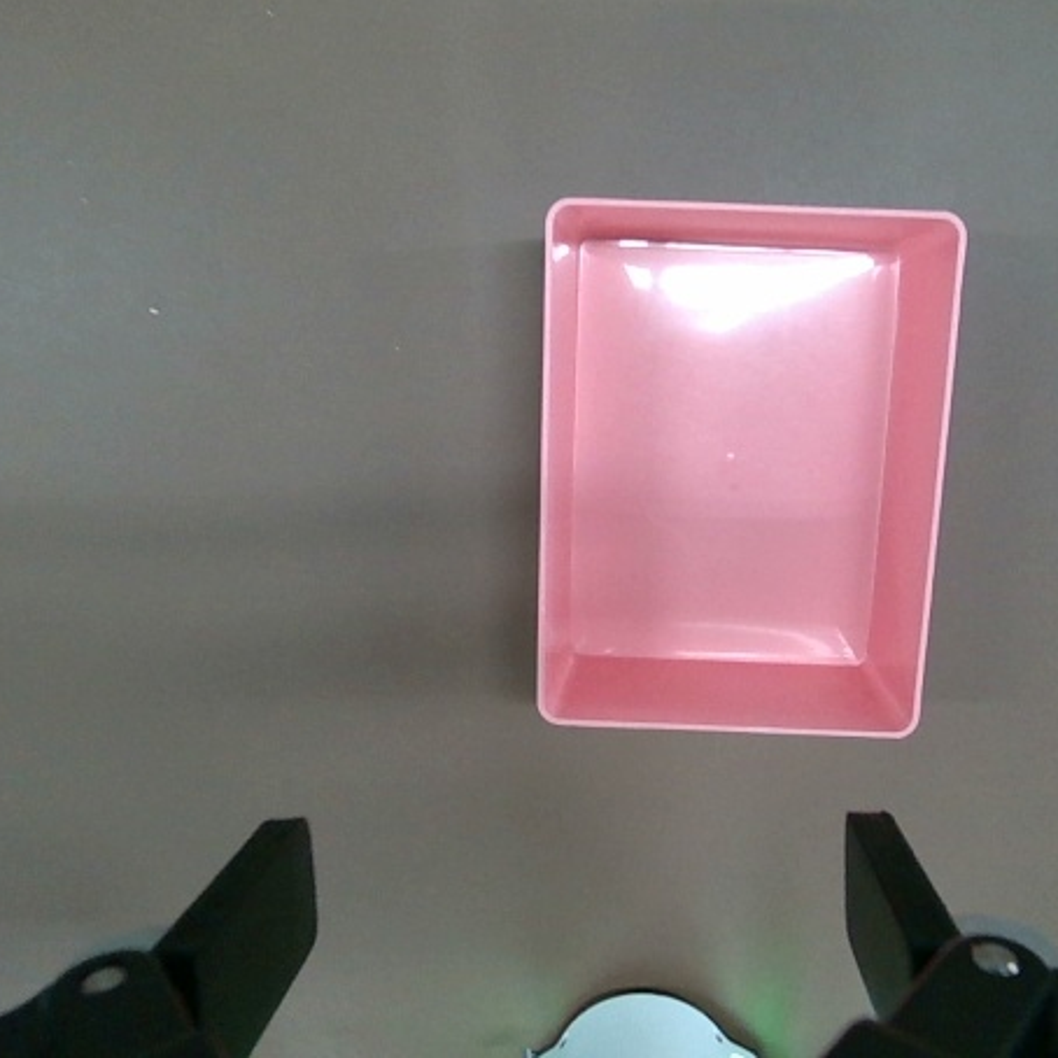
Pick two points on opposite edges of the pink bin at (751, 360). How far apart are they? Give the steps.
Physical size: about 32.6 cm
Edges: (737, 730), (757, 206)
Size in the image = sqrt((757 - 737)^2 + (730 - 206)^2) = 524 px
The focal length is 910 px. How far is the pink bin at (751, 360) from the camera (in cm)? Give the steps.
Distance = focal length * physical size / size in the image = 910 * 32.6 / 524 = 56.6 cm
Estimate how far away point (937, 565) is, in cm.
64.7
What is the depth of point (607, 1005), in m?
0.710
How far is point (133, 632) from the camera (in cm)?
67.3
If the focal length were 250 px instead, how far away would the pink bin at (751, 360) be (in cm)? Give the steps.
Distance = focal length * physical size / size in the image = 250 * 32.6 / 524 = 15.6 cm
